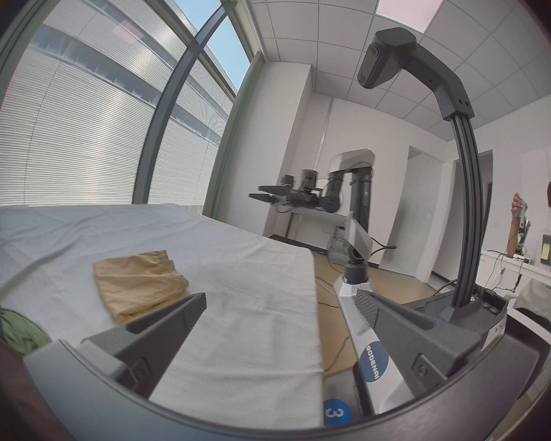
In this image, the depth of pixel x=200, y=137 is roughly 6 ft.
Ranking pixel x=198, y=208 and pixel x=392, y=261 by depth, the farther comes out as pixel x=392, y=261.
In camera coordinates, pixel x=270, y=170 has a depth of 7 ft.
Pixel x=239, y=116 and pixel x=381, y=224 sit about 10 ft from each other.
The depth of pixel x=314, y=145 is 9 ft.
